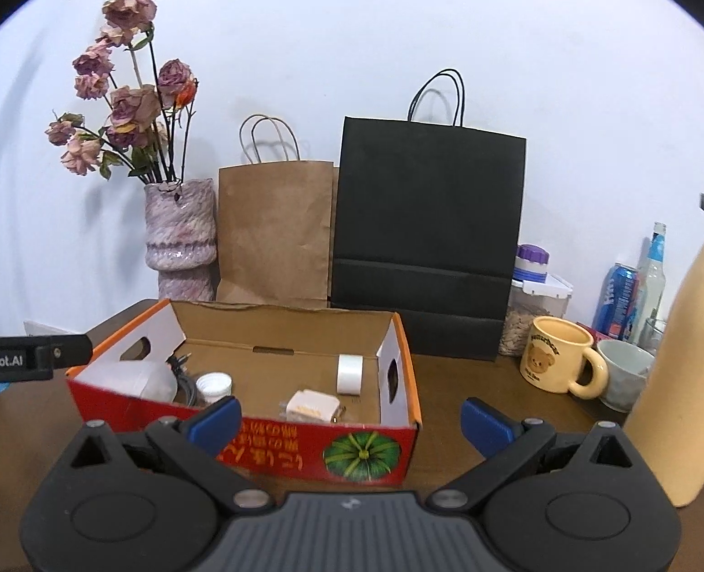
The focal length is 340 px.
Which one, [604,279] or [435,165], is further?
[604,279]

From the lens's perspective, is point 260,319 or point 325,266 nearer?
point 260,319

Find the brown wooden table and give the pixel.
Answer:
(465, 383)

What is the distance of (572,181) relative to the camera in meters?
0.489

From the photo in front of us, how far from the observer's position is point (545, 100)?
0.455m

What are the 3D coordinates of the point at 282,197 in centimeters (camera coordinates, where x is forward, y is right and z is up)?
(51.3, -10.8, 14.0)

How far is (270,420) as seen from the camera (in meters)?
0.223

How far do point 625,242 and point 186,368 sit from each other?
2.580 ft

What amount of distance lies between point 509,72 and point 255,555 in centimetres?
65.3

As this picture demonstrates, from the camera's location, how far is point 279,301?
53.7 cm

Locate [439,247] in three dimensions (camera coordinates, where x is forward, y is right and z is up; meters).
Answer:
(0.448, 0.118, 0.054)

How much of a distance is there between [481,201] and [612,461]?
0.408 meters

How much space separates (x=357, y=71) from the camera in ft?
1.616

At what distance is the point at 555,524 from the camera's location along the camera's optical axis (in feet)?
0.128

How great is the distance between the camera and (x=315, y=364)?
1.433ft

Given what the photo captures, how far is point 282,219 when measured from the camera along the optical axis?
1.702ft

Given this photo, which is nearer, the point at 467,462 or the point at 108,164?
the point at 467,462

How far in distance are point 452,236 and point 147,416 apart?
412 mm
